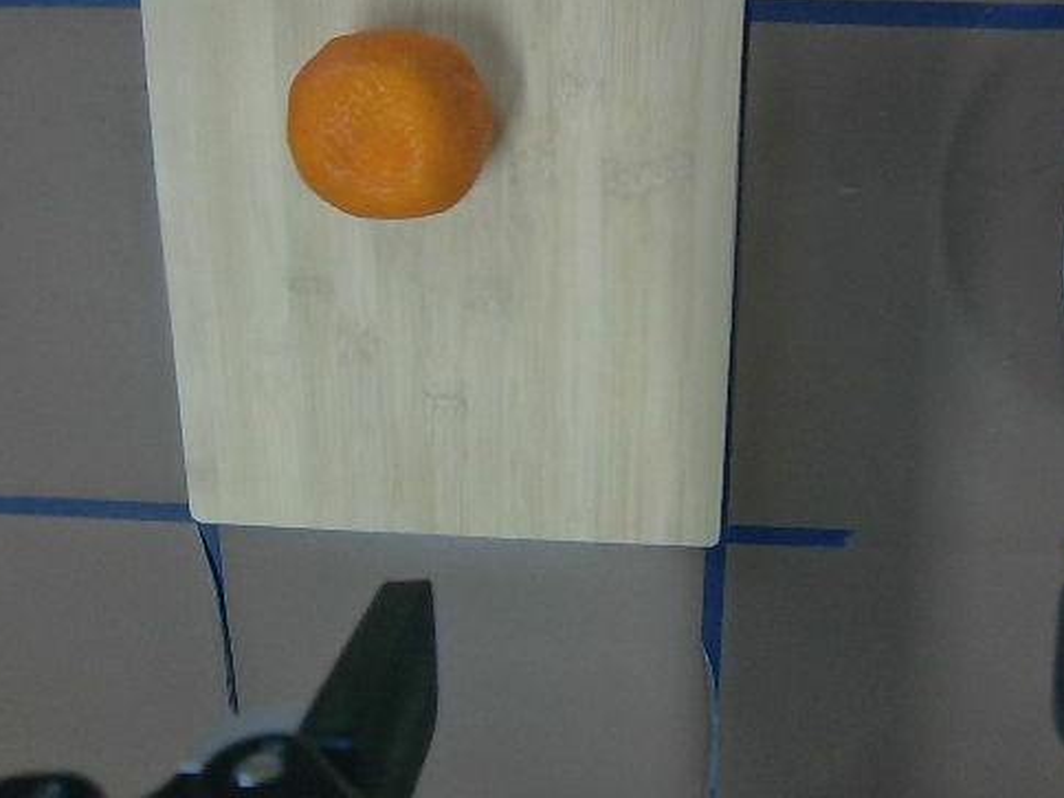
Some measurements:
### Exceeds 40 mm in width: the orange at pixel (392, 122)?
yes

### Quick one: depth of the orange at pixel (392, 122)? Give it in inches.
Looks like 14.1 in.

